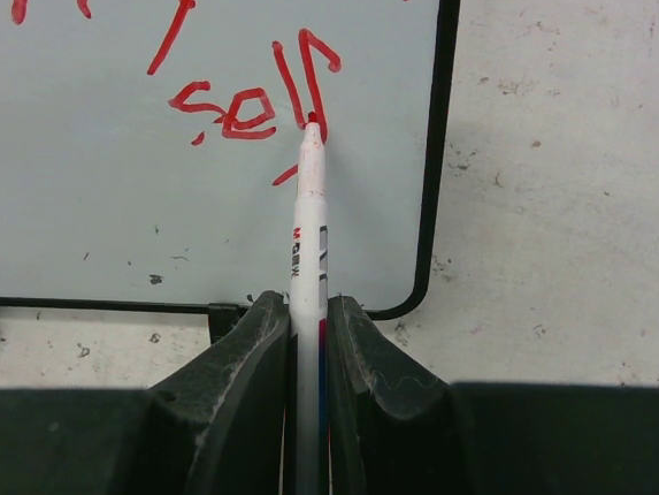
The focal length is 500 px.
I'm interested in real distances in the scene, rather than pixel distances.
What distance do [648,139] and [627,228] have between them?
0.051m

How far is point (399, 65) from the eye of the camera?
0.500 feet

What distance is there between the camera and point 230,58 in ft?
0.509

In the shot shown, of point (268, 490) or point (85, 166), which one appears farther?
point (85, 166)

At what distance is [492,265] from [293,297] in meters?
0.150

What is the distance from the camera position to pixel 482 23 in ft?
0.928

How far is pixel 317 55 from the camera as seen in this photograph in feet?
0.500

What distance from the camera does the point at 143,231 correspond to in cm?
20.1

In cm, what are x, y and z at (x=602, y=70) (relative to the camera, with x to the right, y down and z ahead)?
(14.8, -9.6, 27.2)

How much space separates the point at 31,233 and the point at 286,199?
0.365 ft

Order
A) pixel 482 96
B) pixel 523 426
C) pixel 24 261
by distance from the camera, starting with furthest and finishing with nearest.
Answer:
pixel 482 96
pixel 24 261
pixel 523 426

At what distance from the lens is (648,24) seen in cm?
27.8

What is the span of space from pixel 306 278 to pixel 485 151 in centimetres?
17.1

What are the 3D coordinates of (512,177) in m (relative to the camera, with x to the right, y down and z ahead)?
(0.094, -0.036, 0.259)

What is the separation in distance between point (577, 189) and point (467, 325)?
9.1 centimetres

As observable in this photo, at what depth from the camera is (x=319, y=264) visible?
0.133m

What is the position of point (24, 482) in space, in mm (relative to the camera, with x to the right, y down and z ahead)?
(-18, 14, 28)

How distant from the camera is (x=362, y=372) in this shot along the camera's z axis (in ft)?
0.276

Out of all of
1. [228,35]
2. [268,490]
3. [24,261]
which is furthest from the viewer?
[24,261]

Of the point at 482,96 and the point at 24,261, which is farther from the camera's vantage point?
the point at 482,96

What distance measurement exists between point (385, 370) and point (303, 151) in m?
0.086

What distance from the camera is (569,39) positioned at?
0.278 meters

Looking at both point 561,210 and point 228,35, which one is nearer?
point 228,35
